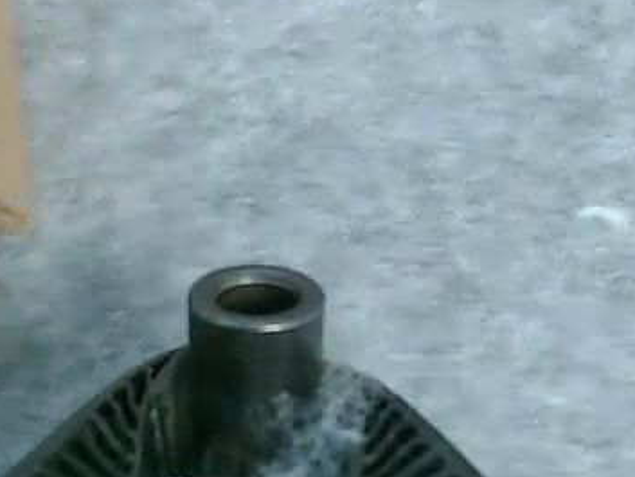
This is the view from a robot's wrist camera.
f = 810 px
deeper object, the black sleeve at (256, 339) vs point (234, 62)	point (234, 62)
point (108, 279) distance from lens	18cm
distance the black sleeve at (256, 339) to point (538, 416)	9cm
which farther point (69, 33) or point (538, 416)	point (69, 33)
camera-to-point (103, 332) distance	18cm
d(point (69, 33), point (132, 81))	2cm
